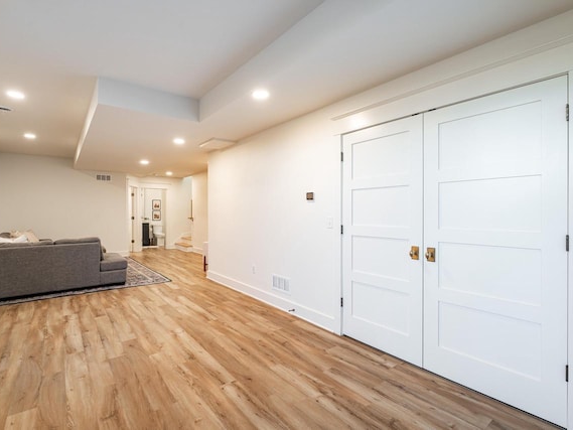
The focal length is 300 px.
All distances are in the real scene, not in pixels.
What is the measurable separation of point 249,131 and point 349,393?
3.20 m

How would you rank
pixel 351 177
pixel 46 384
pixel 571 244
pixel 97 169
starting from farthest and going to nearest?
pixel 97 169 > pixel 351 177 > pixel 46 384 > pixel 571 244

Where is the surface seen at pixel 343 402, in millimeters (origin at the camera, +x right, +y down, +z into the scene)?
(369, 1216, 1947)

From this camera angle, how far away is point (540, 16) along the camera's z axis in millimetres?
1752

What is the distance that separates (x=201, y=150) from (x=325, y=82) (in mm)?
3130

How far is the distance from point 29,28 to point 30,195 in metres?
6.32

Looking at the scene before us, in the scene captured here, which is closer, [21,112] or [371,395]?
[371,395]

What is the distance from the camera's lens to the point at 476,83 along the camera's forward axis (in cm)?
208

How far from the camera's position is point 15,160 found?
21.8ft

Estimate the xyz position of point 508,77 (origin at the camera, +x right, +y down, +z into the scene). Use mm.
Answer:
(1404, -878, 1946)

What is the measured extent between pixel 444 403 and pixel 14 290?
5177 millimetres

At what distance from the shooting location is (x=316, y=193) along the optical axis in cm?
328

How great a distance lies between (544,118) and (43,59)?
3.82m

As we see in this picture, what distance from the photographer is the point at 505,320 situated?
6.53ft

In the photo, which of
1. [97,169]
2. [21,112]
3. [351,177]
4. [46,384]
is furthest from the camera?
[97,169]

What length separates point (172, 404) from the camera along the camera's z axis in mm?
1862

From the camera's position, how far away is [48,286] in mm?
4210

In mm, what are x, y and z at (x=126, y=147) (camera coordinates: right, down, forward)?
(-2664, -1122, 4825)

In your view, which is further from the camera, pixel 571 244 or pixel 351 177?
pixel 351 177

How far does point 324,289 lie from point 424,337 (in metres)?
1.07

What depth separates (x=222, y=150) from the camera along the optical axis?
493 cm

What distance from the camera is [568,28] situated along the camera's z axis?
5.63 feet

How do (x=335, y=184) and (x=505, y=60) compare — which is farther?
(x=335, y=184)
